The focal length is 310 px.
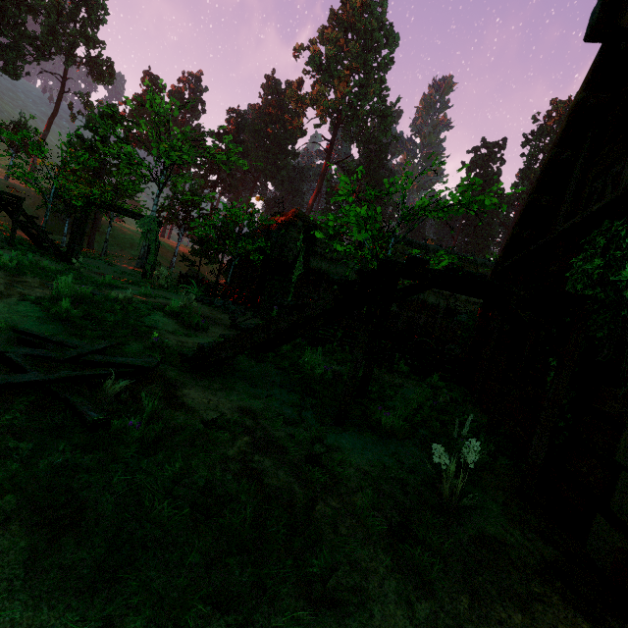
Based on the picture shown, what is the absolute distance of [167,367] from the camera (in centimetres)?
445

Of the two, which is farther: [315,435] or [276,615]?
[315,435]

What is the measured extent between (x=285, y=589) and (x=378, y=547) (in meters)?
0.80

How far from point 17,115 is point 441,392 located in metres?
113

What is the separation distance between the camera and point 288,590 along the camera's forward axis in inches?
74.5

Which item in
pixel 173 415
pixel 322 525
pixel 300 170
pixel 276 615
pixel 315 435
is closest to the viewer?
pixel 276 615

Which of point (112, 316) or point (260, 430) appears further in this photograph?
point (112, 316)

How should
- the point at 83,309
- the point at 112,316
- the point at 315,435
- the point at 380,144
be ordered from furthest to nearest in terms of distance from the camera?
the point at 380,144
the point at 112,316
the point at 83,309
the point at 315,435

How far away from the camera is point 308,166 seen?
67.6 m

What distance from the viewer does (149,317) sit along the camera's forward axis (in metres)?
7.06

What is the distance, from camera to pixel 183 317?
8219 mm

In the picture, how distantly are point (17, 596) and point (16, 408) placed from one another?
66.6 inches

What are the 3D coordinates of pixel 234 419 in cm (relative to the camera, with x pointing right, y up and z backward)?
(-87, -114, -341)

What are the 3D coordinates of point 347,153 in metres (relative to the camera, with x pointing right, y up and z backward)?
(7.90, 37.43, -73.25)

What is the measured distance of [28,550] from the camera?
176cm

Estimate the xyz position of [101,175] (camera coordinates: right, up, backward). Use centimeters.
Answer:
(-2115, 1383, -3127)

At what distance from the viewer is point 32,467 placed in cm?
220

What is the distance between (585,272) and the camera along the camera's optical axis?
14.1ft

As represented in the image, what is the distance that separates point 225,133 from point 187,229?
68.7 feet

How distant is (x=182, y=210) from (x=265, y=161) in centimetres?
2772

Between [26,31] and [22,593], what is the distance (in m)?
56.5

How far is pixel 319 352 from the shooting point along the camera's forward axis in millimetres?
5445

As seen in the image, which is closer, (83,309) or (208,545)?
(208,545)
